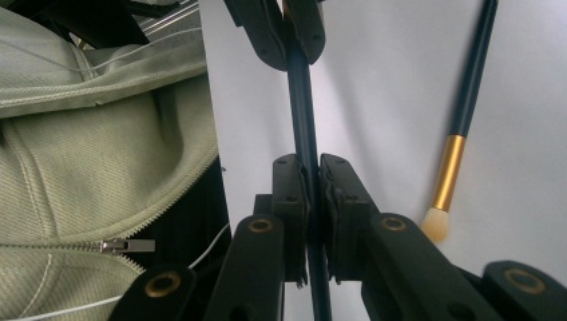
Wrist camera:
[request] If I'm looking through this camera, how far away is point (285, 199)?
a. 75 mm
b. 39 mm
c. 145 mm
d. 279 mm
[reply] a. 75 mm
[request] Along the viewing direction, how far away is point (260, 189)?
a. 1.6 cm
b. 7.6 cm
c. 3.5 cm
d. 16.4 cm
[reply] d. 16.4 cm
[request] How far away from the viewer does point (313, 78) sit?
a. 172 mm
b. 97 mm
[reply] a. 172 mm
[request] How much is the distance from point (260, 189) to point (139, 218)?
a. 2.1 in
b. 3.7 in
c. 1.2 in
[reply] b. 3.7 in
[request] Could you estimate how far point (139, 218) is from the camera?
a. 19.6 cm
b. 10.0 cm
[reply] a. 19.6 cm
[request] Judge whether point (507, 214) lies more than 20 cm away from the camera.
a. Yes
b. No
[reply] b. No
